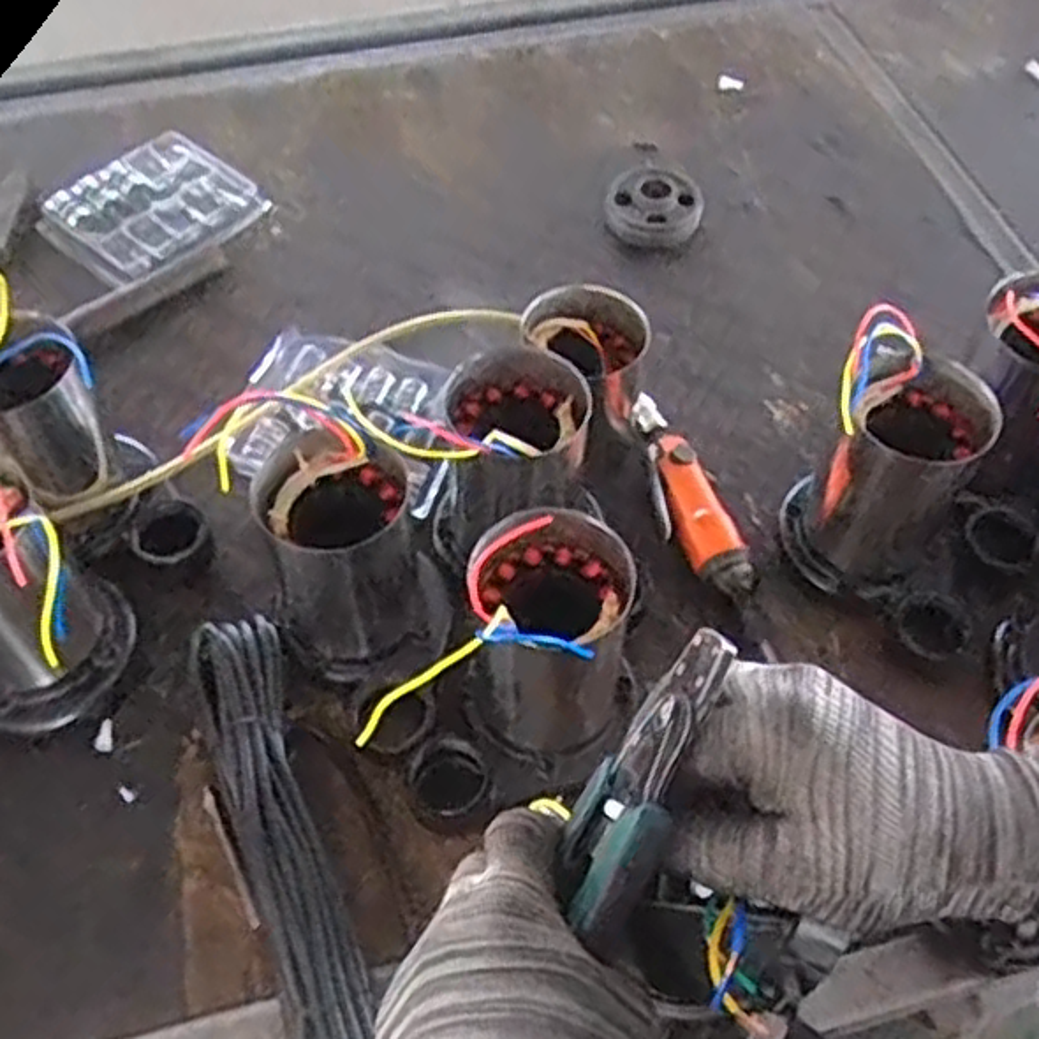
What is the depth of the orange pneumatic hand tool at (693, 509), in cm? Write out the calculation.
Edges: (635, 401), (745, 596)
Actual size across the view ≈ 17.4 cm
Size in the image = √((745 − 635)² + (596 − 401)²) = 224 px
Focal length ≈ 1030 px
Distance = focal length × actual size ÷ size in the image = 1030 × 17.4 ÷ 224 = 80.0 cm
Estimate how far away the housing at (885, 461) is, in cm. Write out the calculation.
Edges: (970, 370), (809, 582)
Actual size across the view ≈ 18.9 cm
Size in the image = √((970 − 809)² + (582 − 370)²) = 266 px
Distance = focal length × actual size ÷ size in the image = 1030 × 18.9 ÷ 266 = 73.2 cm
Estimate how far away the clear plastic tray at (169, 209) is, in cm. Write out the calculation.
Edges: (66, 255), (233, 167)
Actual size across the view ≈ 18.2 cm
Size in the image = √((233 − 66)² + (255 − 167)²) = 189 px
Distance = focal length × actual size ÷ size in the image = 1030 × 18.2 ÷ 189 = 99.2 cm
